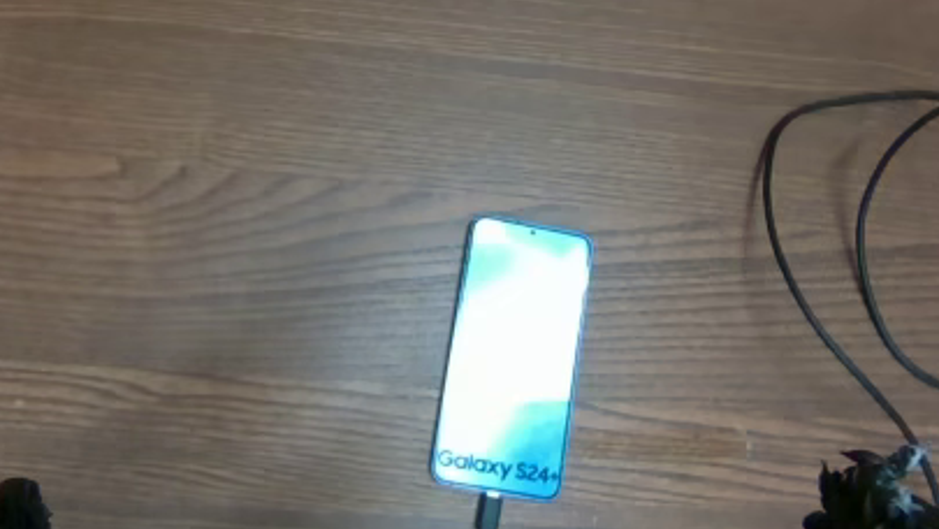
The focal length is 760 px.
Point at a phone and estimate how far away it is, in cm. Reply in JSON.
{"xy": [501, 428], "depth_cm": 43.4}
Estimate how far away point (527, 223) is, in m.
0.465
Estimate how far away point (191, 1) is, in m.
0.471
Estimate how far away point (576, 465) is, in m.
0.442
